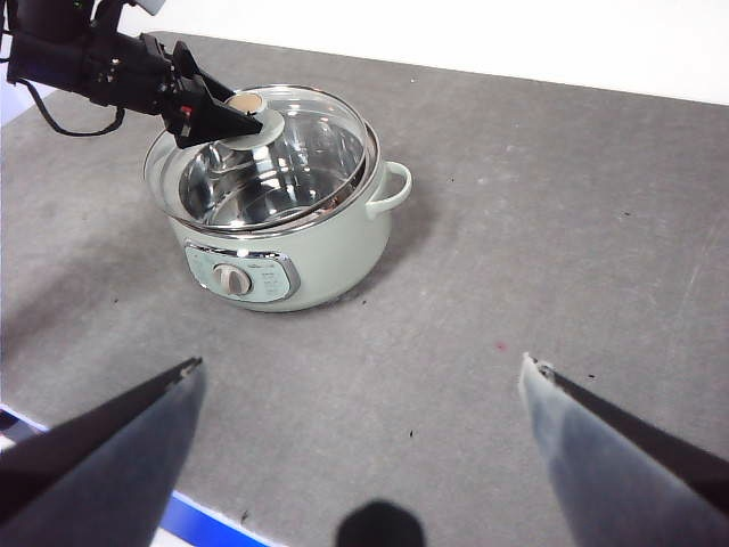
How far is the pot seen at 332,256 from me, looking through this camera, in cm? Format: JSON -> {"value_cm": 51.6}
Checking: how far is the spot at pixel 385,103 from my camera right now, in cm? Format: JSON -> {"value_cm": 83.6}
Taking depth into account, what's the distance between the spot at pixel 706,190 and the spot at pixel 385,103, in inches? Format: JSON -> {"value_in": 18.6}
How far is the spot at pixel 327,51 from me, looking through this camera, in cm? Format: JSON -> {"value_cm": 96.9}
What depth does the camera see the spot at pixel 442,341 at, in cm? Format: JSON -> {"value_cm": 53.9}
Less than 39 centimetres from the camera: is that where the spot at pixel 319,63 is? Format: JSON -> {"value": false}
